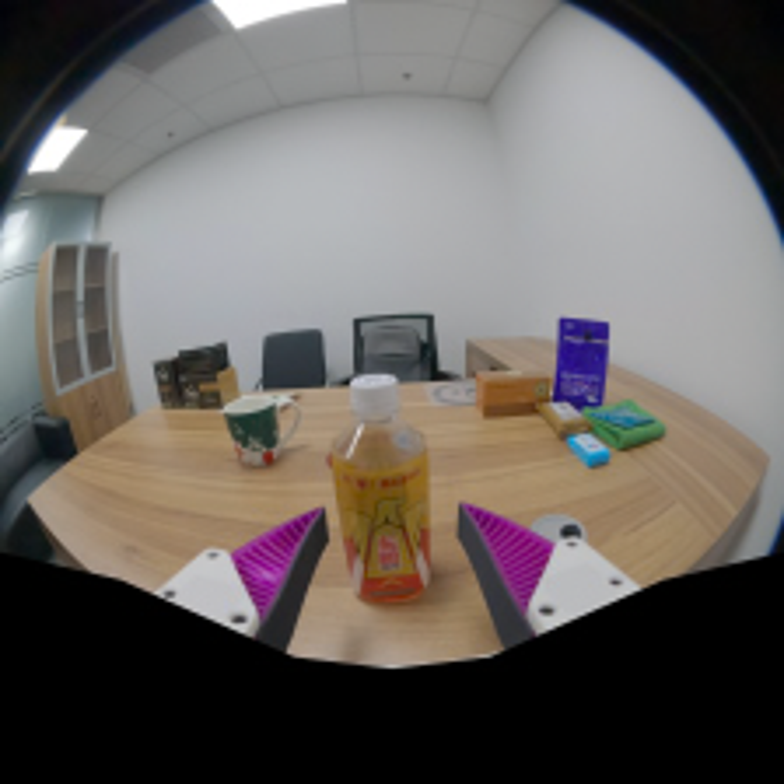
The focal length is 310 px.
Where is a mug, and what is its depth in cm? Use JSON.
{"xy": [253, 425], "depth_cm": 41.2}
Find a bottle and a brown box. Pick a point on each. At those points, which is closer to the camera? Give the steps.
Bottle: at (379, 463), depth: about 17.5 cm
Brown box: at (498, 393), depth: about 56.7 cm
Depths: 17.5 < 56.7
Closer to the camera: bottle
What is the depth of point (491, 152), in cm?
153.3
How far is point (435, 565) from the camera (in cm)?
24.9
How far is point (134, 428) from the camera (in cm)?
57.5
